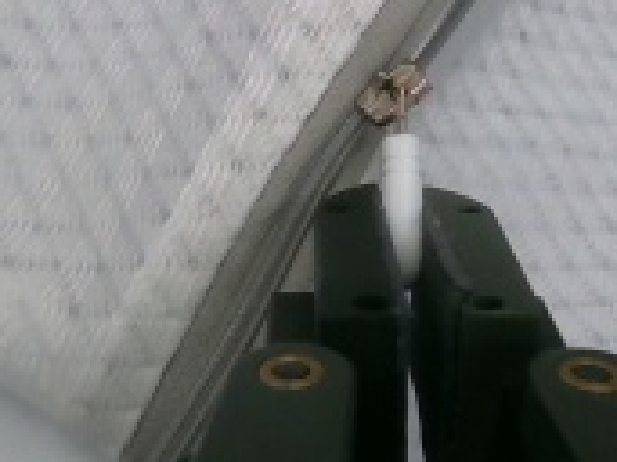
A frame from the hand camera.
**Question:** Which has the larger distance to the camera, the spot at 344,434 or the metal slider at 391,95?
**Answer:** I'd go with the metal slider at 391,95.

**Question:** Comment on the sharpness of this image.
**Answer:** The image is somewhat blurry and low in resolution, with fine details looking soft.

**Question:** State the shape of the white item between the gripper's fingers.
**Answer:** A slender, rounded cylinder

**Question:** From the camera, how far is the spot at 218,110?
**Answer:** The camera is 0.127 m from the spot at 218,110.

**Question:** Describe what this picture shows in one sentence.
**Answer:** A dark gripper holds the white pull of a metal zipper slider on a grey zipper that runs diagonally across white textured fabric.

